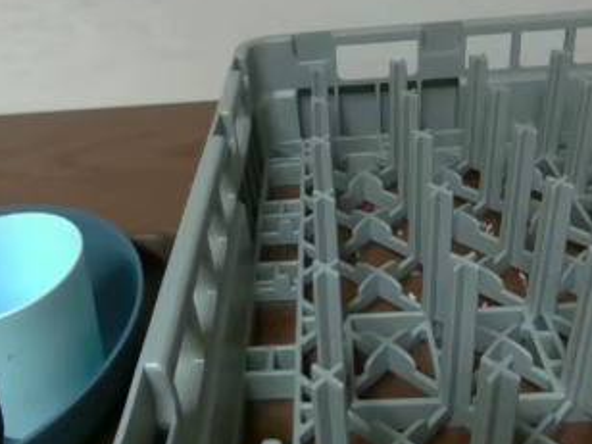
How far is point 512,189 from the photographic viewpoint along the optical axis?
0.35 m

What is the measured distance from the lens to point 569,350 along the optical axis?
0.27m

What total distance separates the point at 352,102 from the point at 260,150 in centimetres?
8.6

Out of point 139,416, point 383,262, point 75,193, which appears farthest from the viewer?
point 75,193

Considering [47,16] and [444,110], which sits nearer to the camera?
[444,110]

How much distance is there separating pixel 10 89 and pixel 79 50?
88mm

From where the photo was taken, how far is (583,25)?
1.377ft

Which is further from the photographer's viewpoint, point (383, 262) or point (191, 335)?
point (383, 262)

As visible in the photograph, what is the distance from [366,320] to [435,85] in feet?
0.68

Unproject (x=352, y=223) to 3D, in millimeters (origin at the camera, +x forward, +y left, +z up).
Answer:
(395, -36, -1)

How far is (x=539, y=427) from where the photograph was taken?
25.6 cm

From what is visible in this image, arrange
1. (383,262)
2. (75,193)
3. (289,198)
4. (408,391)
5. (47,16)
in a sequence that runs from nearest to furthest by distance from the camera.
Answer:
(408,391)
(383,262)
(289,198)
(75,193)
(47,16)

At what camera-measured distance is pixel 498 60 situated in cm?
48.1

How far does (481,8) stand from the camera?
547 millimetres

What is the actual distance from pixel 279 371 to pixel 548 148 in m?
0.27

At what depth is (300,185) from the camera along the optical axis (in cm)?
44.4

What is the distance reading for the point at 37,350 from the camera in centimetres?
25.8

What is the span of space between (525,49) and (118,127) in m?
0.36

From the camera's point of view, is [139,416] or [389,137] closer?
[139,416]

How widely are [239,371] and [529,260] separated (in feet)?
0.59

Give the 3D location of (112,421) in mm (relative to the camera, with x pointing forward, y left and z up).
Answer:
(295, 86, -93)

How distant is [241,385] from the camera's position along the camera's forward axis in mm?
289

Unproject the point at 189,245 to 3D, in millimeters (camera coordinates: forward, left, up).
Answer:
(244, 42, -9)
